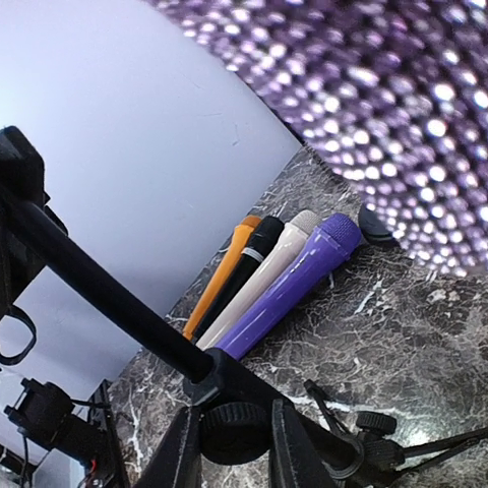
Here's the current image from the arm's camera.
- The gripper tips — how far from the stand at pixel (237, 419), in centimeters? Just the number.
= 0.6
